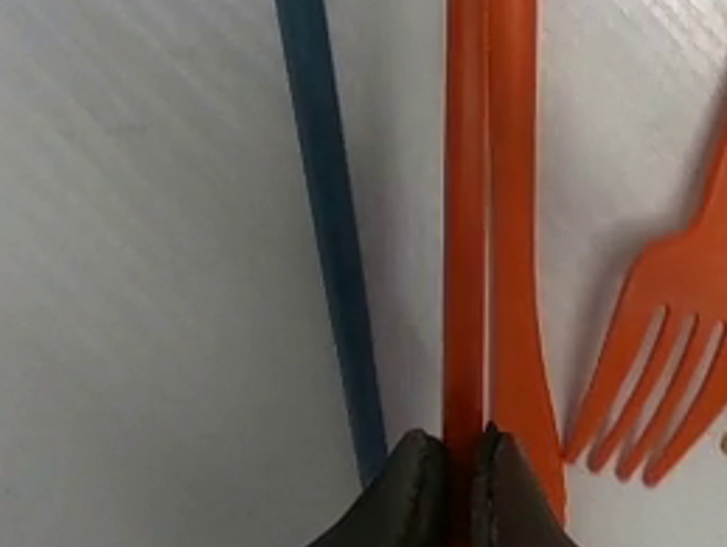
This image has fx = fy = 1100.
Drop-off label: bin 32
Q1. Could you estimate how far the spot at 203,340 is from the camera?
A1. 18.6 centimetres

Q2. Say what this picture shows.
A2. A dark gripper is closed around a thin red-orange stick-like item, with other orange and dark blue items lying on a pale surface.

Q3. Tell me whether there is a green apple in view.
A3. No, there is no green apple in view.

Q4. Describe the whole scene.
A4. Several long, thin items lie on a pale, greyish-white surface, including a dark blue one on the left and an orange knife-like one near the middle. An orange fork is partly visible on the right with its tines pointing down. At the bottom, dark gripper fingers hold a straight red-orange item.

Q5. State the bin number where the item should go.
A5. Bin 32

